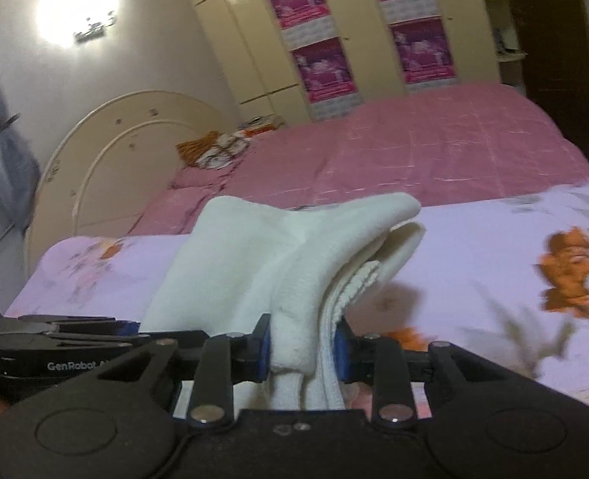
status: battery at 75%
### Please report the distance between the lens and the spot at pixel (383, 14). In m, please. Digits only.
1.69

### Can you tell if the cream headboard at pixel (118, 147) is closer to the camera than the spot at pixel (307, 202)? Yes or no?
No

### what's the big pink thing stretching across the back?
it's a bed with a pink cover on it.

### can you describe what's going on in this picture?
a black gripper is holding up a pale cloth over a white surface with an orange floral print. behind it there's a bed with a pink cover and a curved cream headboard, with cream cupboards at the back of the room.

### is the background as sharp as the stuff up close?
no, it's a bit blurry

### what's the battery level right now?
75%

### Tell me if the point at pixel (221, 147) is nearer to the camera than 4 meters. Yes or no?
Yes

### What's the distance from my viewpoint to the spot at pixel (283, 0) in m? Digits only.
1.76

